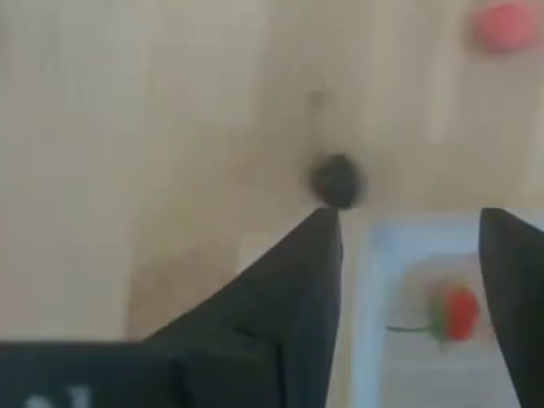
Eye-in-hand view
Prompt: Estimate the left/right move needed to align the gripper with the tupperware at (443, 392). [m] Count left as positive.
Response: -0.039

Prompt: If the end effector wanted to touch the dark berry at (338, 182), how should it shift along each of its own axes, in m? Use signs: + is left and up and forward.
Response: [0.016, -0.045, 0.126]

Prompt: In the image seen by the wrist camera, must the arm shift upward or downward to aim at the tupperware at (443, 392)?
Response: down

